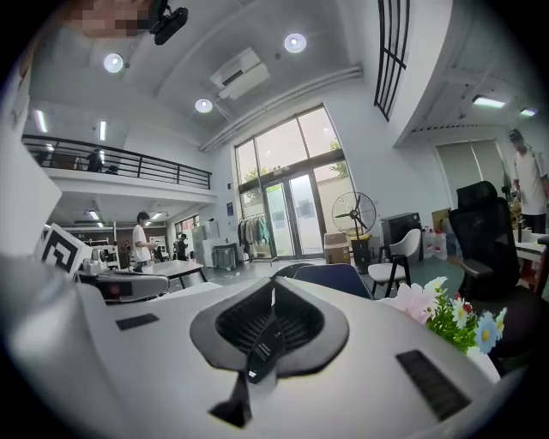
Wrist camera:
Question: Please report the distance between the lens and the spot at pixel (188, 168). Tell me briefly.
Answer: The camera sees the spot at pixel (188, 168) at a depth of 397 centimeters.

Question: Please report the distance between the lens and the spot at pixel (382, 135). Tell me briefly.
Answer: The camera sees the spot at pixel (382, 135) at a depth of 227 centimeters.

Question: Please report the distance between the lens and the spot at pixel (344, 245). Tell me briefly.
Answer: The camera sees the spot at pixel (344, 245) at a depth of 232 centimeters.

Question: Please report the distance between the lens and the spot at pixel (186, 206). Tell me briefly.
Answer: The camera sees the spot at pixel (186, 206) at a depth of 463 centimeters.

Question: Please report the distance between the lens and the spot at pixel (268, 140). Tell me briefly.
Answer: The camera sees the spot at pixel (268, 140) at a depth of 408 centimeters.

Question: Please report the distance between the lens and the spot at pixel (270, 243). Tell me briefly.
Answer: The camera sees the spot at pixel (270, 243) at a depth of 376 centimeters.

